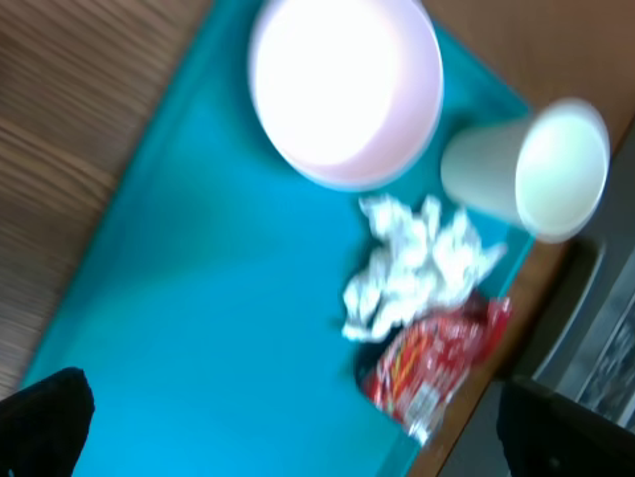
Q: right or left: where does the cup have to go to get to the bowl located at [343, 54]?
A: left
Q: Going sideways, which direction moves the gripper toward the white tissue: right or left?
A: right
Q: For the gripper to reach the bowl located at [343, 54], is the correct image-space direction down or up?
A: up
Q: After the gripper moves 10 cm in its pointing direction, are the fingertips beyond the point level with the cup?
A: nope
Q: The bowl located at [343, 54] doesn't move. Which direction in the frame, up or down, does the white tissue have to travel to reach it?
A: up
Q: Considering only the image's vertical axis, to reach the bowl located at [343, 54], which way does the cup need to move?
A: up
